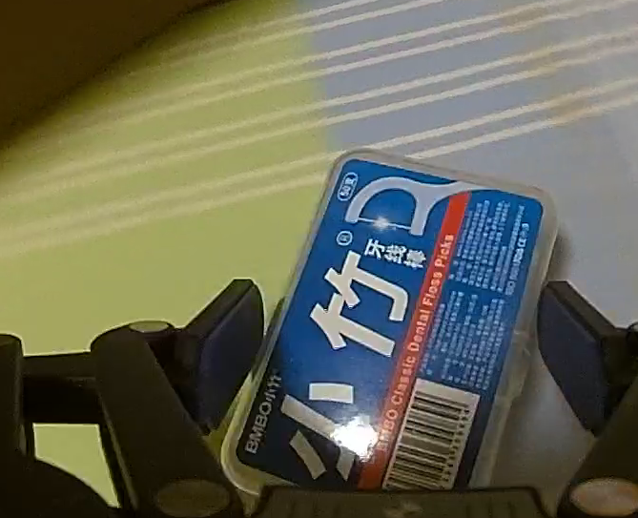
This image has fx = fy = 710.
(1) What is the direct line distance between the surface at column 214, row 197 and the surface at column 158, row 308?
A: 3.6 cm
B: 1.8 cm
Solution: A
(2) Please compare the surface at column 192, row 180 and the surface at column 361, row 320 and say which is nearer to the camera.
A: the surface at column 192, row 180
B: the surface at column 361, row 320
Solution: B
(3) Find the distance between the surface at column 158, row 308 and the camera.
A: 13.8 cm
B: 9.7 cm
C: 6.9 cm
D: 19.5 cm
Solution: D
